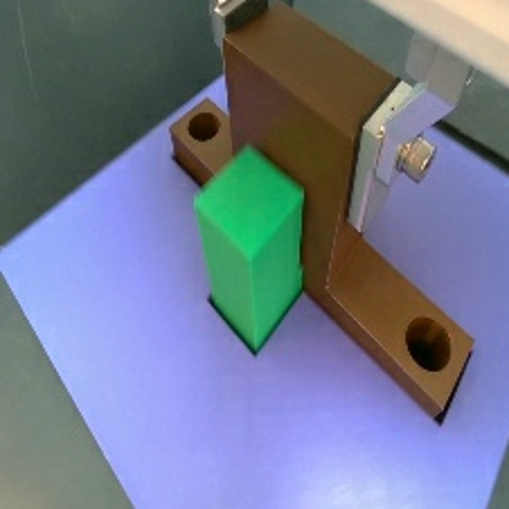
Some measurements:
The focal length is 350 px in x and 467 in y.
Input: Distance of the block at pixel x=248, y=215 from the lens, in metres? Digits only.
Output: 0.127
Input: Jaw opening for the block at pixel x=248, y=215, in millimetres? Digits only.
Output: 38
